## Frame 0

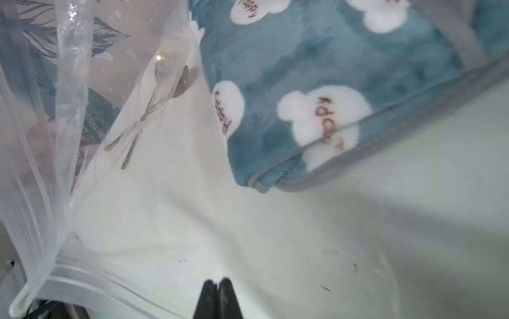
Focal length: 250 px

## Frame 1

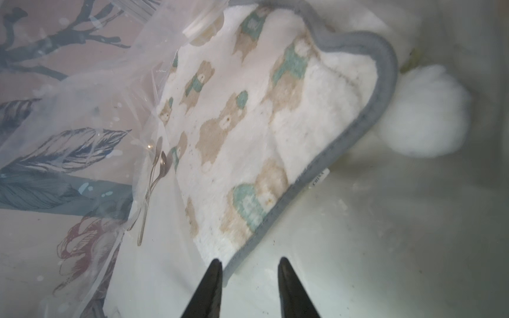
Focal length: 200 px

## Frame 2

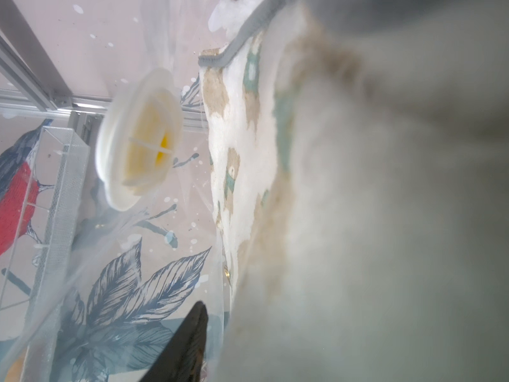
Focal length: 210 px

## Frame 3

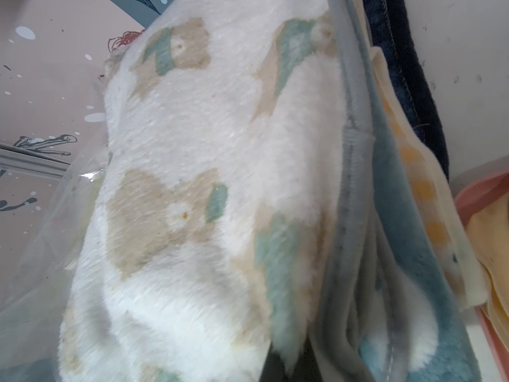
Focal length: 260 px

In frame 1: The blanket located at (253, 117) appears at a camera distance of nineteen centimetres.
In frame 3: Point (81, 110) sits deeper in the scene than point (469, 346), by fifty-two centimetres.
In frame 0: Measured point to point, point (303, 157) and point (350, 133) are three centimetres apart.
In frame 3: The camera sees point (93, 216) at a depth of twenty centimetres.
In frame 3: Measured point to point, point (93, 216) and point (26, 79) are fifty-three centimetres apart.
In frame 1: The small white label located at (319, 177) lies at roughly fifteen centimetres from the camera.
